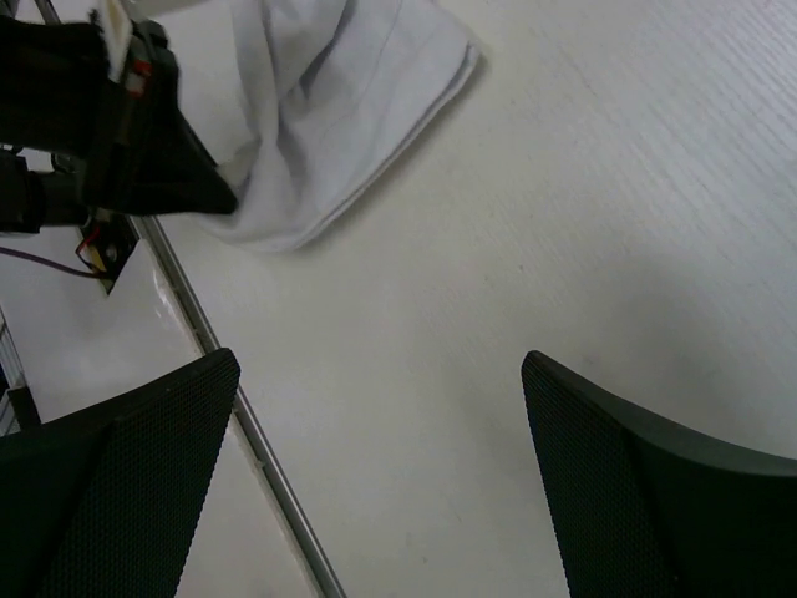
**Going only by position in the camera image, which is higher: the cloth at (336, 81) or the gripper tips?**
the cloth at (336, 81)

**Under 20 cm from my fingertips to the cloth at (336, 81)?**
nope

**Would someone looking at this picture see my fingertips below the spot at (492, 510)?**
nope

